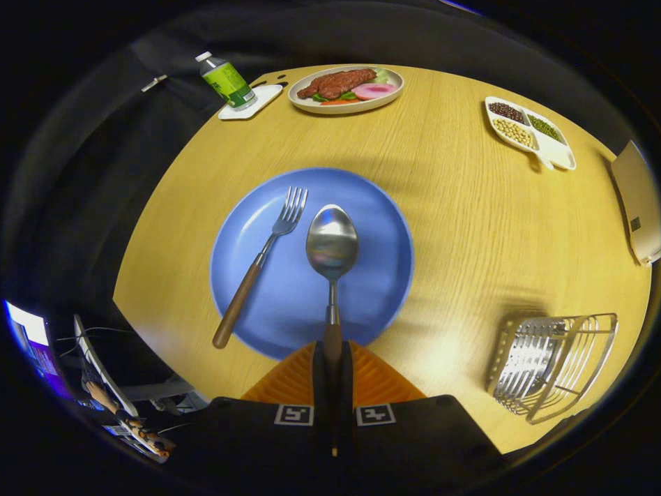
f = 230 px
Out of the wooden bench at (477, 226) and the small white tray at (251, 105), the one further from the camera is the small white tray.
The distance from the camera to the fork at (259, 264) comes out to 211 mm.
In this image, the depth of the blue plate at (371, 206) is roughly 212 mm.
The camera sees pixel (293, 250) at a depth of 220 mm.
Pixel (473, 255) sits 181 mm from the camera.
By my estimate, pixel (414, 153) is 239 mm from the camera.
